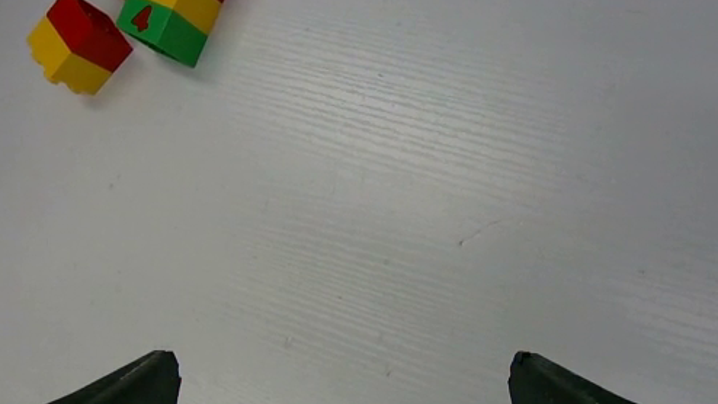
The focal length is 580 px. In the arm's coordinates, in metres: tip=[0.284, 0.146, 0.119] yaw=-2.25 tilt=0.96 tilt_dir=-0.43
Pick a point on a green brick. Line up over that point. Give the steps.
Green brick: at (147, 21)
Going straight down, the gripper lands at: (435, 344)
Error right in the picture: about -0.135 m
Error up in the picture: about 0.162 m
Picture right, in the arm's axes = (cos(yaw), sin(yaw)) = (cos(-2.25), sin(-2.25)) = (-0.628, -0.778)
Picture up, in the arm's axes = (-sin(yaw), cos(yaw)) = (0.778, -0.628)
Move = error right * picture right + error up * picture up = -0.135 * (-0.628, -0.778) + 0.162 * (0.778, -0.628) = (0.211, 0.003) m
Goal = tip + move = (0.284, 0.146) + (0.211, 0.003) = (0.495, 0.149) m
Length of the move = sqrt(0.211^2 + 0.003^2) = 0.211 m
Lined up to begin with (within 0.02 m)? 0.211 >= 0.02, so no
